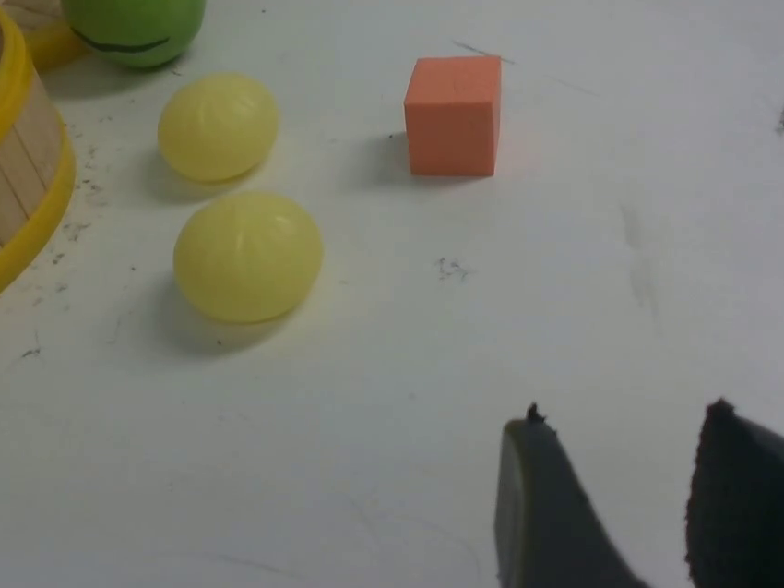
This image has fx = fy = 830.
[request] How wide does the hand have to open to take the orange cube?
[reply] around 35mm
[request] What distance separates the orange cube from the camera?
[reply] around 320mm
